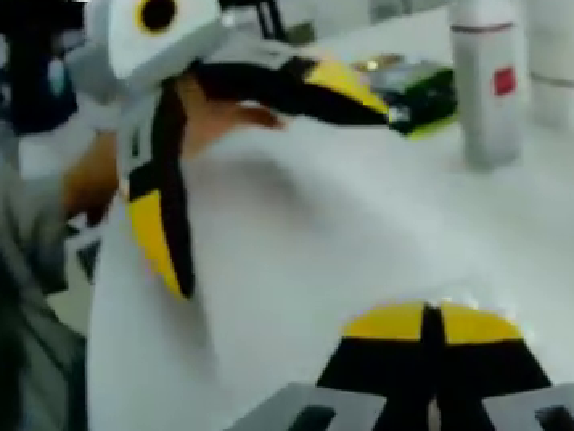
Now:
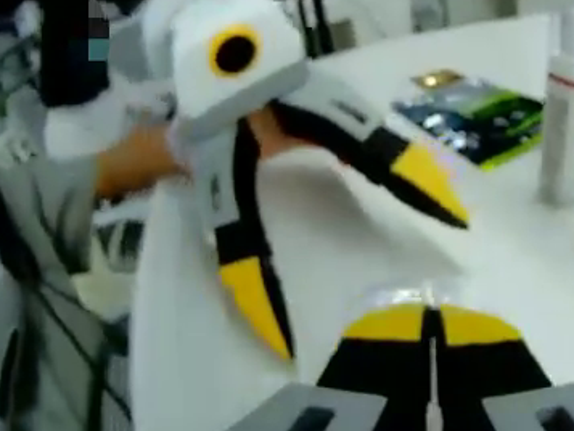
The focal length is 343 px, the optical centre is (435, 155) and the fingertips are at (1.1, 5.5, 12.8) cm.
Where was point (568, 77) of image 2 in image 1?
[470, 24]
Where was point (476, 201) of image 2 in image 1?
[401, 170]
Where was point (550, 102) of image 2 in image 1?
[458, 55]
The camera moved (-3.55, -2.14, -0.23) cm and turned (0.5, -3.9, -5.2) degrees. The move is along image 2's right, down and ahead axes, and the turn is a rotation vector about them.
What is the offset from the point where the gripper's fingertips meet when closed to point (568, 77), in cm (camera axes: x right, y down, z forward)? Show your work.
Same point in image 1: (470, 24)
Lens distortion: too large to triangulate
Estimated depth ≈ 16.6 cm
Right of the camera ≈ 6.9 cm
Down from the camera ≈ -4.0 cm
Offset = (right, down, depth) - fingertips = (6.9, -4.0, 16.6) - (1.1, 5.5, 12.8) = (5.8, -9.5, 3.8) cm
Between the fingers? no
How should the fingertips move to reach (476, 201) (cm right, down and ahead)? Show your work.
Same point in image 1: (401, 170)
Lens distortion: small
Without the rotation = (401, 170) rotated by (-0.5, 3.9, 5.2) degrees = (423, 171)
Parallax in x = 423 - 476 = -53 px
Pixels from centre = 423 - 435 = -12 px
Depth = (focal length × move right - pixels from centre × move ahead) / parallax = (343 × (-3.55) - (-12) × (-0.23)) / (-53) = (-1217.65 - 2.76) / (-53) = -1220.41 / (-53) = 23.0 cm
Right of the camera = (x - centre x) × depth / focal length = (476 - 435) × 23.0 / 343 = 2.7 cm
Down from the camera = (y - centre y) × depth / focal length = (201 - 155) × 23.0 / 343 = 3.1 cm
Offset = (right, down, depth) - fingertips = (2.7, 3.1, 23.0) - (1.1, 5.5, 12.8) = (1.6, -2.4, 10.2) cm
Between the fingers? no
